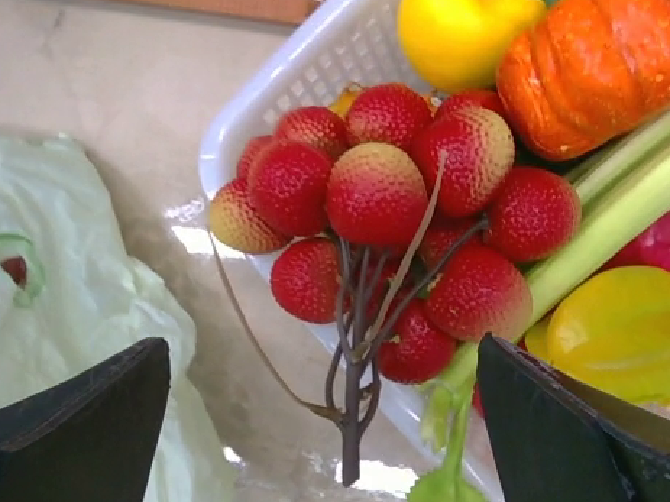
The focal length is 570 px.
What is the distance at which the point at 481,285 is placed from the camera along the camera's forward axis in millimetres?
214

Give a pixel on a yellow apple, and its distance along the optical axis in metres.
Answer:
(473, 0), 0.264 metres

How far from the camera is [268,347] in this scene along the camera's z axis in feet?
1.248

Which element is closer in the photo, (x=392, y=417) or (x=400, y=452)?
(x=392, y=417)

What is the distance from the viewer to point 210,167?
0.949ft

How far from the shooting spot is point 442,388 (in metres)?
0.255

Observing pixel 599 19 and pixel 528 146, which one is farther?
pixel 528 146

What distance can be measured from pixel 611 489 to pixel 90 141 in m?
0.425

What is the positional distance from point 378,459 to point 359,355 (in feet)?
0.574

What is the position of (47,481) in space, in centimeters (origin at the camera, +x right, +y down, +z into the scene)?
(-4.3, 3.5, 8.3)

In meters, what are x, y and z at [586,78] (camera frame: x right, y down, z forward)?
(0.085, -0.058, 0.196)

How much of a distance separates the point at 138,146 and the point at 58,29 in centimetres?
12.0

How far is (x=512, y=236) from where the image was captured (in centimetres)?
22.0

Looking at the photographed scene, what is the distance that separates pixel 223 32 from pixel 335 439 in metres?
0.295

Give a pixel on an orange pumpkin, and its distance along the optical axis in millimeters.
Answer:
(611, 51), 192 millimeters

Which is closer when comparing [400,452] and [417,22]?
[417,22]

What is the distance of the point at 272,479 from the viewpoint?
0.369 meters

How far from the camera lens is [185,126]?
41.0 centimetres

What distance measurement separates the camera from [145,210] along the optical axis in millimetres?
408
